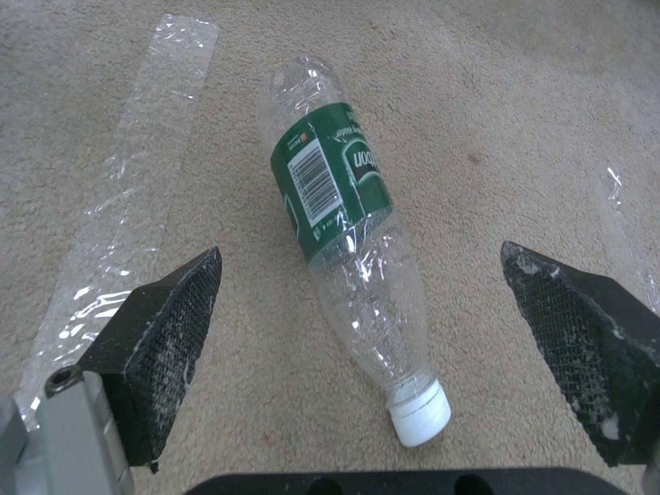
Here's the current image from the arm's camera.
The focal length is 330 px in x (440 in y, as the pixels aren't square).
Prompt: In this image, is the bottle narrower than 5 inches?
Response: Yes

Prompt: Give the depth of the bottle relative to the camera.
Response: Around 7.1 inches

